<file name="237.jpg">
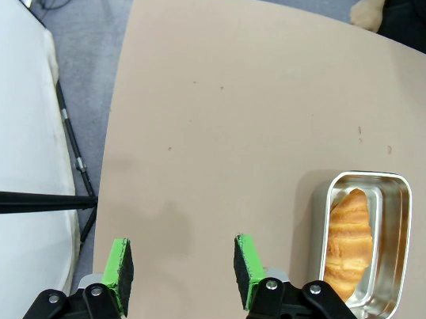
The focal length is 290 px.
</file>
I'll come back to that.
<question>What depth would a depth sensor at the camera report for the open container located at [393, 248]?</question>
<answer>About 305 mm.</answer>
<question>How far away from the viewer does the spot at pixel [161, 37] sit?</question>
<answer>About 342 mm.</answer>
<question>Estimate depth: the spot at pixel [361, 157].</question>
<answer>About 346 mm.</answer>
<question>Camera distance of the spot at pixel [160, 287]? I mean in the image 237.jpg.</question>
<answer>About 305 mm.</answer>
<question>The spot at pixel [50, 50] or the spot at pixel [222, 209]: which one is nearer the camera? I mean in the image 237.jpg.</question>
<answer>The spot at pixel [222, 209].</answer>
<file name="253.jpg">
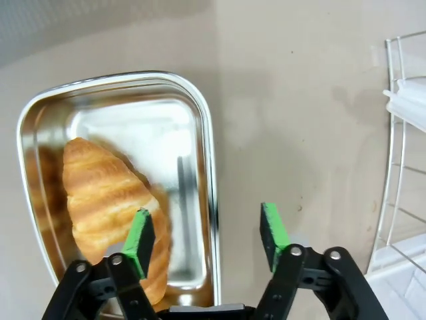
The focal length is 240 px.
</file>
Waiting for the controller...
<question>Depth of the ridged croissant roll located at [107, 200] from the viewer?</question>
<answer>About 153 mm.</answer>
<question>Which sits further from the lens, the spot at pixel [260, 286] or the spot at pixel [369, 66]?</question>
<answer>The spot at pixel [260, 286].</answer>
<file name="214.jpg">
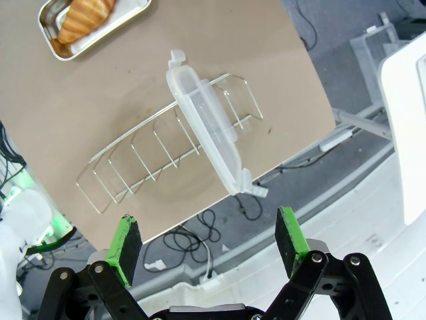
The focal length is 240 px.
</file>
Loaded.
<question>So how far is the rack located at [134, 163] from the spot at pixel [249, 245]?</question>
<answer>About 1311 mm.</answer>
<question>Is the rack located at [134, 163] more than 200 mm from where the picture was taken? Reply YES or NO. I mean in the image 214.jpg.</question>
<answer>YES.</answer>
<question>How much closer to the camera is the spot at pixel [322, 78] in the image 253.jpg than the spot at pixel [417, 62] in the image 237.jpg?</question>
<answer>214 mm.</answer>
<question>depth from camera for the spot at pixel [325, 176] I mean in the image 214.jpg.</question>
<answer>About 1485 mm.</answer>
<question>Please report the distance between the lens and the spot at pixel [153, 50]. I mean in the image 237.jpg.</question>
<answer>About 339 mm.</answer>
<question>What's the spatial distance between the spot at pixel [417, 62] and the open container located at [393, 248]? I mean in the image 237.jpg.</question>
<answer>About 307 mm.</answer>
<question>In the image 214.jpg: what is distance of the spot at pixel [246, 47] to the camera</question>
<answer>About 389 mm.</answer>
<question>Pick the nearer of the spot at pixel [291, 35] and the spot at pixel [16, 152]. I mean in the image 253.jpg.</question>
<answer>The spot at pixel [291, 35].</answer>
